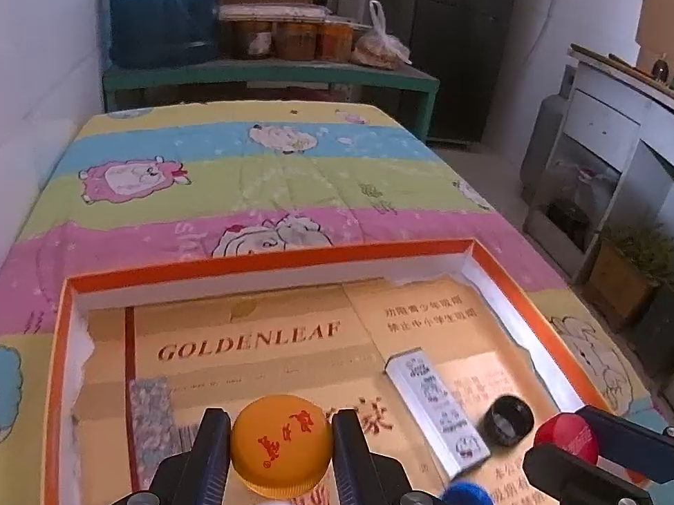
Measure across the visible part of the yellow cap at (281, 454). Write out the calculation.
True span ≈ 3.0 cm
Endpoints: (281, 394), (281, 498)
Span in pixels = 498 - 394 = 104 px
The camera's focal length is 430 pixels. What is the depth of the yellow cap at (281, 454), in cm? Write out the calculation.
Depth = focal length · true span / span in pixels = 430 · 3.0 / 104 = 12.4 cm
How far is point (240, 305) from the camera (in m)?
0.280
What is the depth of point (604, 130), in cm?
97.9
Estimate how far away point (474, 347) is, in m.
0.267
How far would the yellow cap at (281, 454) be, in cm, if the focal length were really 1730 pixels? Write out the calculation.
Depth = focal length · true span / span in pixels = 1730 · 3.0 / 104 = 49.9 cm
